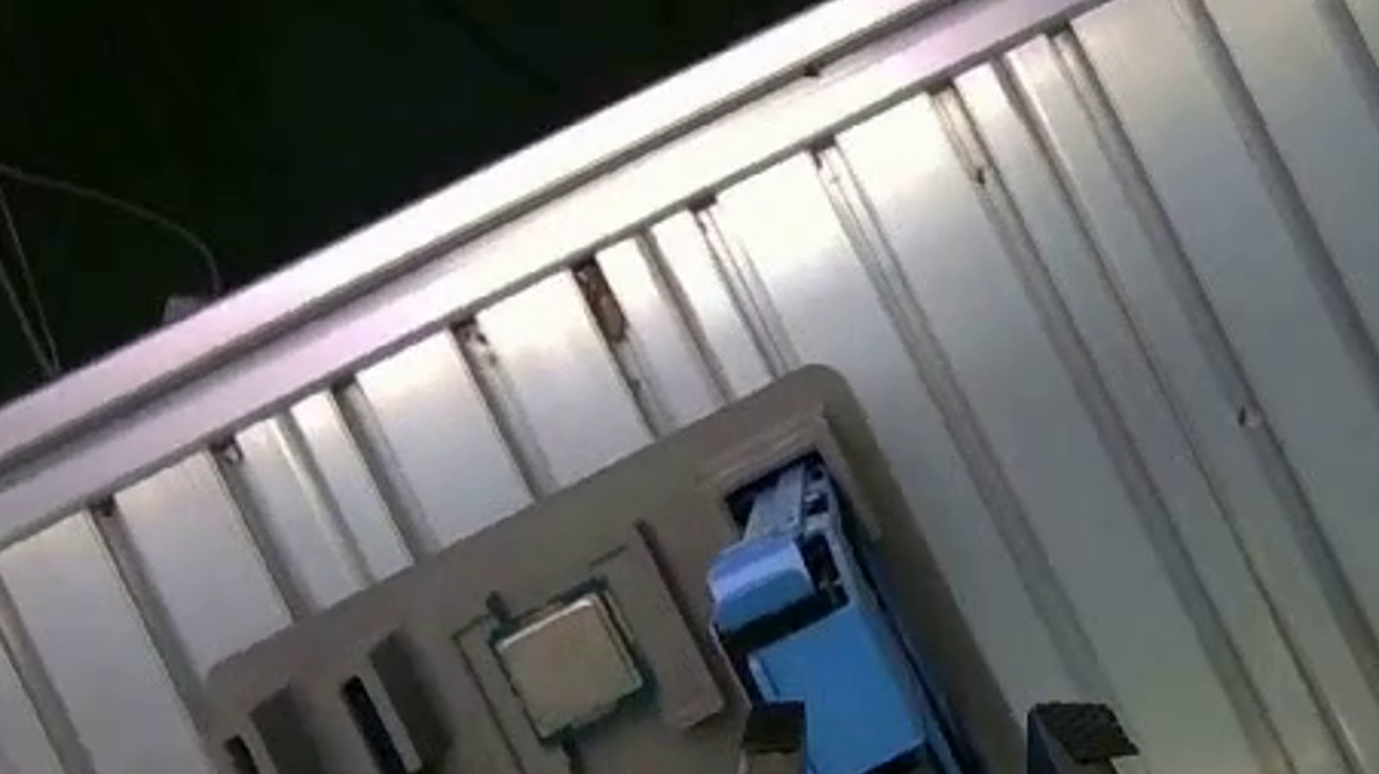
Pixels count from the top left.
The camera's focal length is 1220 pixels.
Q: At what distance from the camera does the square silver CPU chip @ (570, 668) appear?
A: 33.8 cm
Q: will need to grip the square silver CPU chip @ (570, 668), how wide is it
A: 3.3 cm
